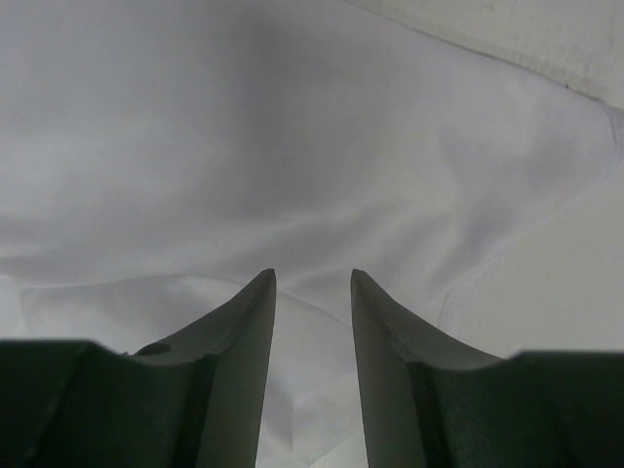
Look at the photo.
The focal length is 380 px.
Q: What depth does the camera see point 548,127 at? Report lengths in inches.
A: 6.5 inches.
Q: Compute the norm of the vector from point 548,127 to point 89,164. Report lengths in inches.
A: 7.9 inches.
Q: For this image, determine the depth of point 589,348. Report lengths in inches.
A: 9.3 inches.
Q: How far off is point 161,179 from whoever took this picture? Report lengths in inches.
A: 6.6 inches.
